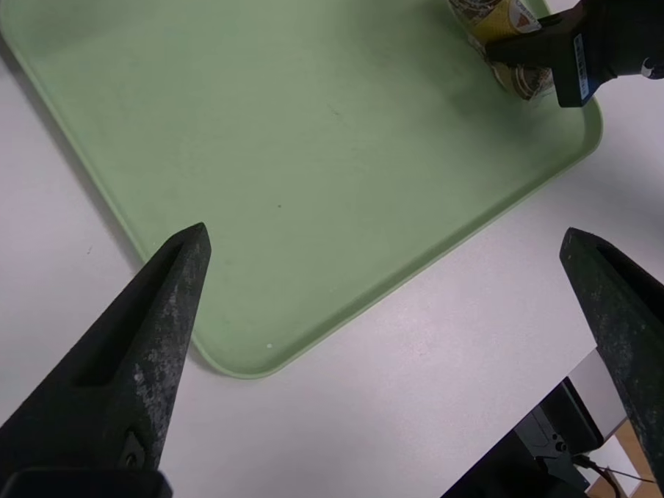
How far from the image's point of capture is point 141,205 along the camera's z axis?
11.24 inches

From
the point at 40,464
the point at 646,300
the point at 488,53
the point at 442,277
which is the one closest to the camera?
the point at 40,464

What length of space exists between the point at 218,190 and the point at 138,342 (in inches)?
9.01

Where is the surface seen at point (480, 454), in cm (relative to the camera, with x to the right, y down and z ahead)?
(10.8, 14.9, 33.6)

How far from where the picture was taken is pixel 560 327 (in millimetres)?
374

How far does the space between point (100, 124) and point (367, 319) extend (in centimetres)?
20.6

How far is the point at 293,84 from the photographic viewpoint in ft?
1.075

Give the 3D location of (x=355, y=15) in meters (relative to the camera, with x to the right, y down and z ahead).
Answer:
(0.018, -0.173, 0.351)

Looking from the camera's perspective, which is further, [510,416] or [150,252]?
[510,416]

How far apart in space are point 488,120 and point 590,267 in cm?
29.8

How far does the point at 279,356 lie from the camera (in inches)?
11.77

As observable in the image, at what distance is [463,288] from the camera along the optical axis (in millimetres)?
350

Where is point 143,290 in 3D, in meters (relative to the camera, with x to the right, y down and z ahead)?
(-0.037, 0.008, 0.095)

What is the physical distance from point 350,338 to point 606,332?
22.5 centimetres

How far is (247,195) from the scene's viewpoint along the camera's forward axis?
30.7 centimetres

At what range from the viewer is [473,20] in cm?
37.1

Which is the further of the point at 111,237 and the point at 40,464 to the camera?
the point at 111,237

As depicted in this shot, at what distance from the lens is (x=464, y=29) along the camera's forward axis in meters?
0.381

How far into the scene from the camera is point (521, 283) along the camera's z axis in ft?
1.207

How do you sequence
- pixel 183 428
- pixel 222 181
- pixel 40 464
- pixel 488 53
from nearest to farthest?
pixel 40 464 → pixel 183 428 → pixel 222 181 → pixel 488 53

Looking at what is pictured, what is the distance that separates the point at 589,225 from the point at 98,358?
414 millimetres

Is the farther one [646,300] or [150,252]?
[150,252]

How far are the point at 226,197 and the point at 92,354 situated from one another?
23.0 centimetres
